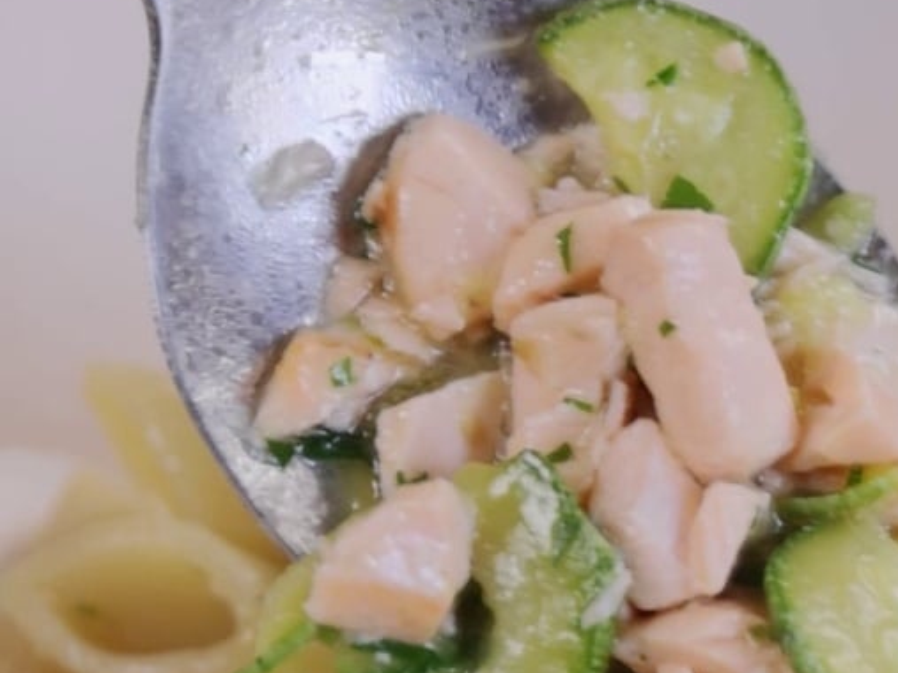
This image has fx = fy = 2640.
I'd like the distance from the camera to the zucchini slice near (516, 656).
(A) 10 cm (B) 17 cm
(B) 17 cm

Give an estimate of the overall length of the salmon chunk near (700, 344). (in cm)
2 cm

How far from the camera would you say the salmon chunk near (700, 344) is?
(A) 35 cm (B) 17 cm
(B) 17 cm

